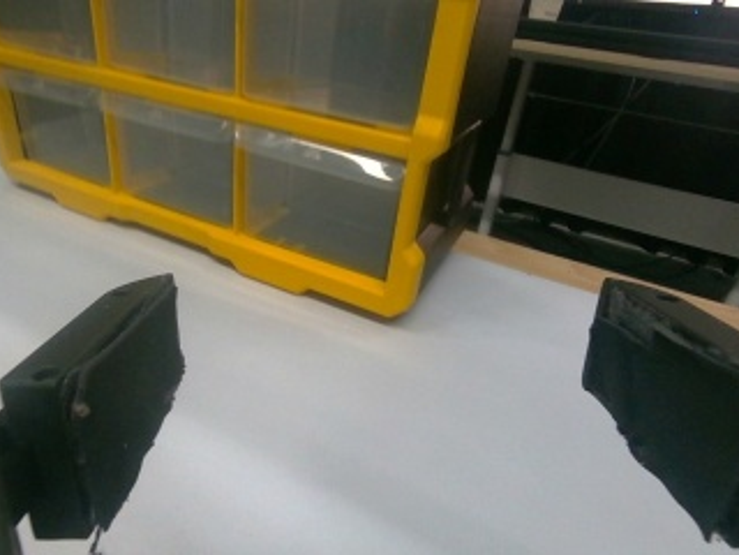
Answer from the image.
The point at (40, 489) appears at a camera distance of 6.3 cm.
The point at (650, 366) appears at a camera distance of 8.0 cm.
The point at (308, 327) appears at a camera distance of 31.7 cm.
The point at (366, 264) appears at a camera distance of 32.7 cm.
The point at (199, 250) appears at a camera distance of 38.0 cm.
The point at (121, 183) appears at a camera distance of 38.9 cm.
